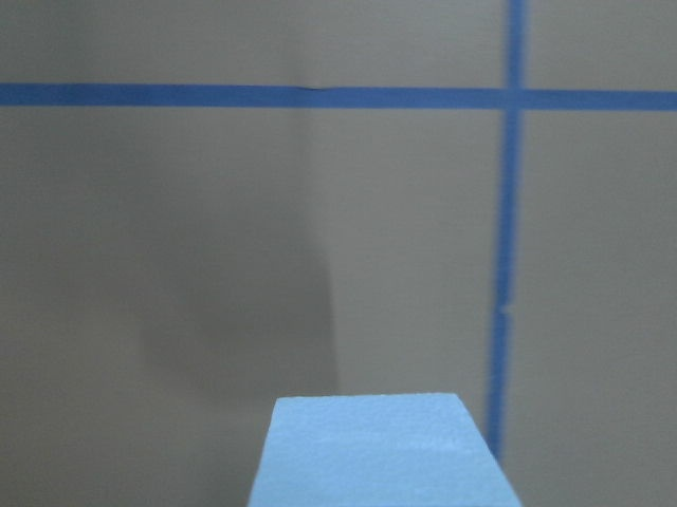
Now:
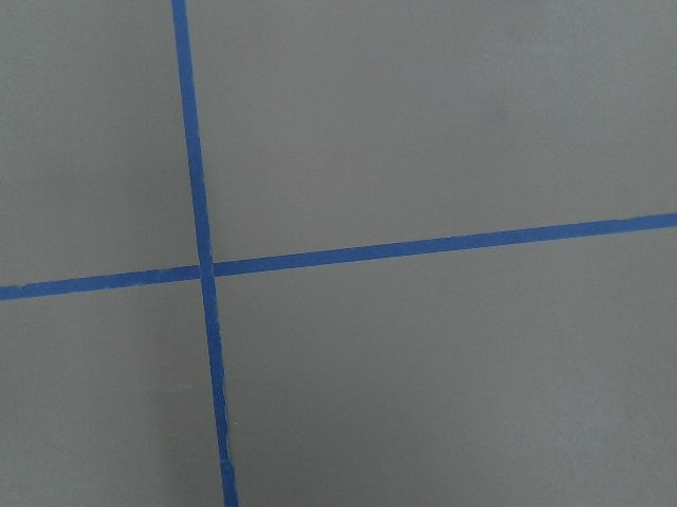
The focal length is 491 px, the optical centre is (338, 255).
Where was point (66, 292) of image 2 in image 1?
out of view
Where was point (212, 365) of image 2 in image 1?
out of view
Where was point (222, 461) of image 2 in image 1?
out of view
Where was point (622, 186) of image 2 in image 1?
[310, 36]
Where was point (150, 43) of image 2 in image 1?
out of view
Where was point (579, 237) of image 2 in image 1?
[235, 109]
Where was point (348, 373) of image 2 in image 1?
out of view
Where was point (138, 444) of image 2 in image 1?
out of view
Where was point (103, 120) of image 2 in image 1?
out of view
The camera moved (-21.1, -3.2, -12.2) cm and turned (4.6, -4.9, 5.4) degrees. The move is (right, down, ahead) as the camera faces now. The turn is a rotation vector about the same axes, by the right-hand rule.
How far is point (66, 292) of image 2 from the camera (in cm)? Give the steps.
Match in image 1: out of view, so can't triangulate
Depth ≈ 35.7 cm
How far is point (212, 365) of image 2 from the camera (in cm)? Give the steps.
Match in image 1: out of view, so can't triangulate
Depth ≈ 35.9 cm
